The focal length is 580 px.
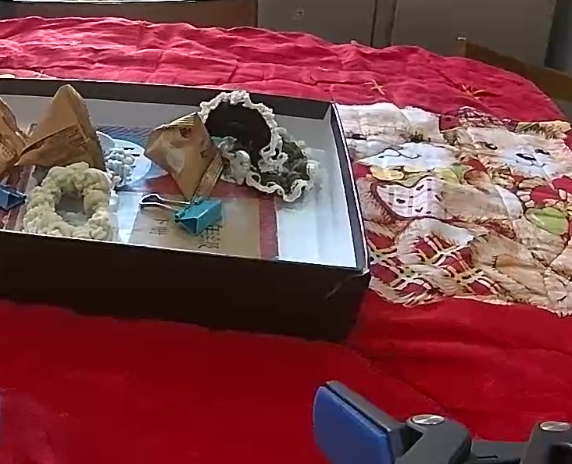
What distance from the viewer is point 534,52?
4.947ft

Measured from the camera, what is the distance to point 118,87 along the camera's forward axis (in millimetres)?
431

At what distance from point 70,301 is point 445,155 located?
335 mm

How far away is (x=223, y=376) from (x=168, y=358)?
1.06 inches

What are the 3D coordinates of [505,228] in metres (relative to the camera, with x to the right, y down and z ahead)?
(0.157, -0.003, 0.394)

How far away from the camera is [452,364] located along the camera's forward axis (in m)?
0.274

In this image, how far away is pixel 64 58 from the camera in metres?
0.586

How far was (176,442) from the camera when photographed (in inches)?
8.56

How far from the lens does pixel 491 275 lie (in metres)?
0.344

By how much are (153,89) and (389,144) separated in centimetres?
19.8

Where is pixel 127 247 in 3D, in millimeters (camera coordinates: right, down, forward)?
(-70, 7, 253)

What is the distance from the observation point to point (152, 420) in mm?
224

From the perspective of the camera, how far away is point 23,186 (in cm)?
35.3

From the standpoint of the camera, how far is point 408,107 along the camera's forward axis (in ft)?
1.808

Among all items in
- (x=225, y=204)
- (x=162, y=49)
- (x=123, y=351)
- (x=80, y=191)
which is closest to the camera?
(x=123, y=351)

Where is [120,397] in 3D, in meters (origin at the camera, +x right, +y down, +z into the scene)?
(-0.068, 0.070, 0.231)

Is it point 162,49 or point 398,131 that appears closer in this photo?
point 398,131

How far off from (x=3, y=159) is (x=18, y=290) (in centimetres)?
11.9

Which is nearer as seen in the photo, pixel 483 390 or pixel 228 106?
pixel 483 390

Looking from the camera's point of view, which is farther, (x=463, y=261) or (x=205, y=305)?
(x=463, y=261)

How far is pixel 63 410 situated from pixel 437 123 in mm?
427

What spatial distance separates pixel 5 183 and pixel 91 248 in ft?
0.474

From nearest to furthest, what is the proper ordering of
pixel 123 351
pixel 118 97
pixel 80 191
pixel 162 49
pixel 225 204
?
1. pixel 123 351
2. pixel 80 191
3. pixel 225 204
4. pixel 118 97
5. pixel 162 49
